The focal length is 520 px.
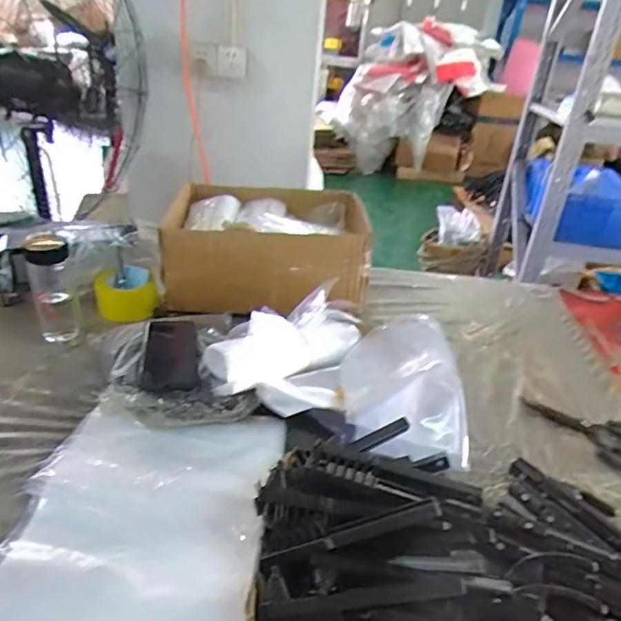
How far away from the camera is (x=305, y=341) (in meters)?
0.813

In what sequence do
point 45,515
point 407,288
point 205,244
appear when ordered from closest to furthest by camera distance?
point 45,515 → point 205,244 → point 407,288

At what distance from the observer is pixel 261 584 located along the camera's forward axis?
49.8 cm

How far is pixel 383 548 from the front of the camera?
0.512 meters

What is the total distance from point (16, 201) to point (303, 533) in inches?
53.80

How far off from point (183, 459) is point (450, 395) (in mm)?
393

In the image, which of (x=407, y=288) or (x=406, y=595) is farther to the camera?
(x=407, y=288)

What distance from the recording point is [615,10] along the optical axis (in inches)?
72.29

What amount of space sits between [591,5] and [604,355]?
1.952m

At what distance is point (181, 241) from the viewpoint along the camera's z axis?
3.201ft

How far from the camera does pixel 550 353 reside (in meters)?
1.027

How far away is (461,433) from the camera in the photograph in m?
0.738

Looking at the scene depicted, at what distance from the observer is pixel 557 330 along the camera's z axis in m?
1.105

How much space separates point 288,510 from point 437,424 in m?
0.308

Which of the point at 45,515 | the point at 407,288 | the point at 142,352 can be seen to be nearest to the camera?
the point at 45,515

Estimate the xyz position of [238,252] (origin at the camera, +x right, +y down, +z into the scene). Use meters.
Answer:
(-0.135, -0.108, 0.982)

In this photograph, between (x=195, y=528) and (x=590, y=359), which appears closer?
(x=195, y=528)

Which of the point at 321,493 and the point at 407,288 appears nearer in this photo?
the point at 321,493

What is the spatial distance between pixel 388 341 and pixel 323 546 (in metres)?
0.454

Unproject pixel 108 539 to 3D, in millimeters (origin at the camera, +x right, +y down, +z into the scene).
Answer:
(-219, 248, 569)

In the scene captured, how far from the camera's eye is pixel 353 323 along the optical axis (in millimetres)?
938

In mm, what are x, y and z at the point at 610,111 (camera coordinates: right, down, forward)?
(1412, -935, 2464)

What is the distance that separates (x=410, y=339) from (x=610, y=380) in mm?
403
